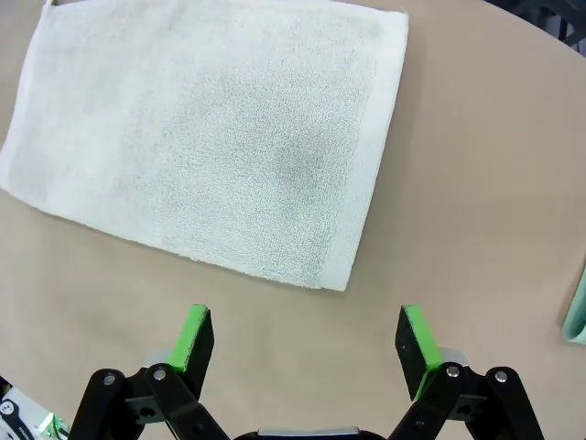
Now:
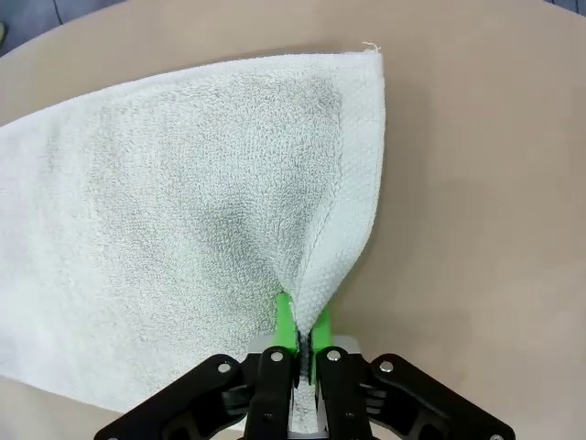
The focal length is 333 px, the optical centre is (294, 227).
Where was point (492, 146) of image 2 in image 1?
[476, 98]
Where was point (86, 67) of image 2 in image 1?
out of view
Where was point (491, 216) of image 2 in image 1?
[469, 142]
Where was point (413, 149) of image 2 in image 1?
[426, 84]
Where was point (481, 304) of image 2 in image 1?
[455, 206]
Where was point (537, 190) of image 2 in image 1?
[504, 136]
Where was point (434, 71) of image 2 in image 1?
[448, 45]
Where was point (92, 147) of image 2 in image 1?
[220, 24]
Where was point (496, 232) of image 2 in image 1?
[472, 154]
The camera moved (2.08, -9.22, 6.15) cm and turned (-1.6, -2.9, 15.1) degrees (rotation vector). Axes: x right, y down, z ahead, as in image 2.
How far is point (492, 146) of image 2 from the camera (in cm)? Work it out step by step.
In image 1: (476, 98)
Lens distortion: too large to triangulate
Depth: about 12.8 cm
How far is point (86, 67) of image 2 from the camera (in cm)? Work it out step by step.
In image 1: out of view, so can't triangulate
Depth: about 13.2 cm
